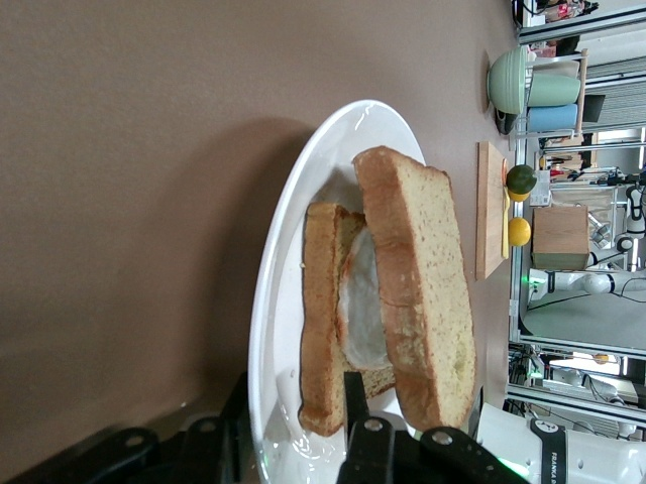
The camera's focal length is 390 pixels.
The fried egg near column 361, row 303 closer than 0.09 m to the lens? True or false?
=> False.
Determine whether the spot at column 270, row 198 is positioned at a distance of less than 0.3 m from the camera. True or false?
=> True.
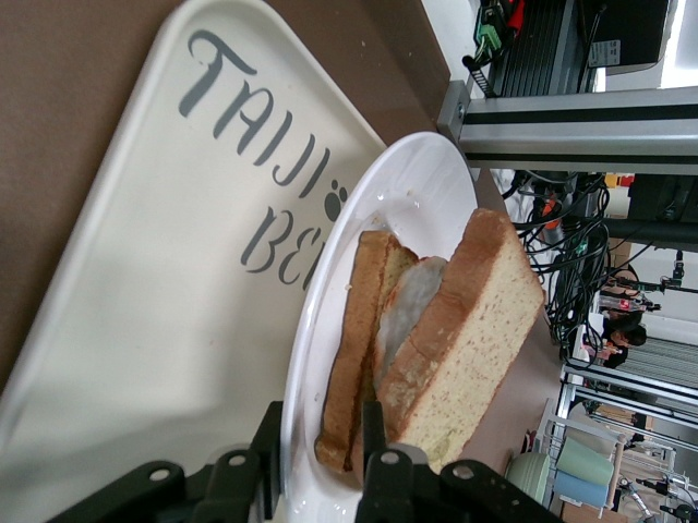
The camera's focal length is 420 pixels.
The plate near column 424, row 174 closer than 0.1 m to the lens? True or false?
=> False.
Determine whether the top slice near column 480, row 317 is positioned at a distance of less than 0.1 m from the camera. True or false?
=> False.
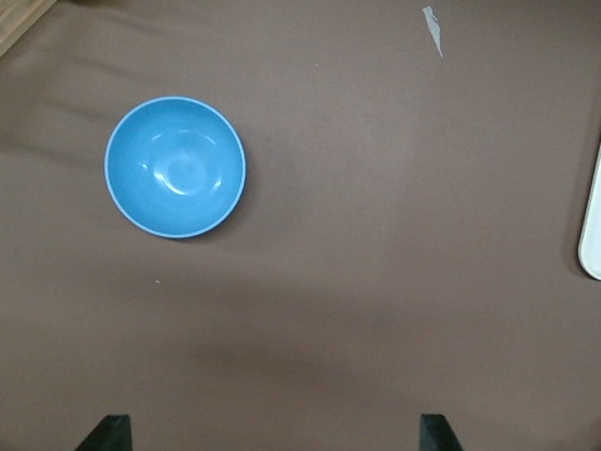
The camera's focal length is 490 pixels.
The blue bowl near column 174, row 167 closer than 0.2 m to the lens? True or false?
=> False.
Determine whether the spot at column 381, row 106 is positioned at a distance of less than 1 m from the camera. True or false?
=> True.
